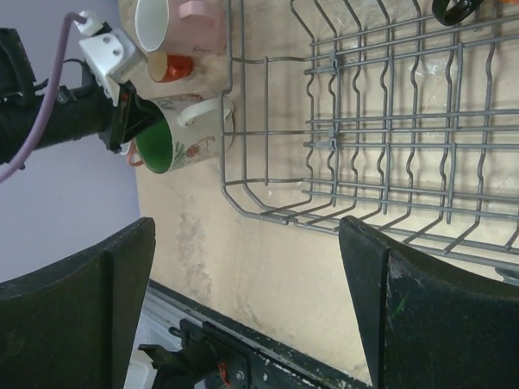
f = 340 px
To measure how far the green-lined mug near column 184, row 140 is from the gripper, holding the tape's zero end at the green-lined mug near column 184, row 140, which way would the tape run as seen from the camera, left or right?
right
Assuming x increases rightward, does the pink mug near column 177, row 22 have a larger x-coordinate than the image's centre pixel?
no
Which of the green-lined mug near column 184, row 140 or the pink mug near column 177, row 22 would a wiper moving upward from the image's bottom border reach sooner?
the green-lined mug
